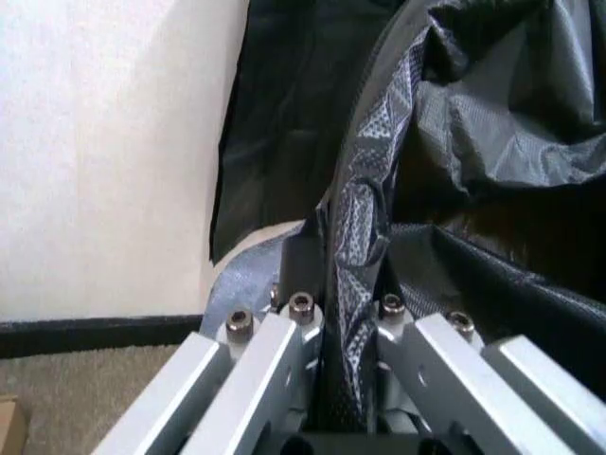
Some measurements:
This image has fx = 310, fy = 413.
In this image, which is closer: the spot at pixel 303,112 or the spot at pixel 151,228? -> Pretty sure it's the spot at pixel 303,112.
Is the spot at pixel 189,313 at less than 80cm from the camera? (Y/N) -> Y.
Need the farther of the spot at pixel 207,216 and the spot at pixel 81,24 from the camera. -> The spot at pixel 207,216, it's more distant.
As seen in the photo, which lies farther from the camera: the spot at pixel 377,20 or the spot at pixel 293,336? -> The spot at pixel 377,20, by depth.
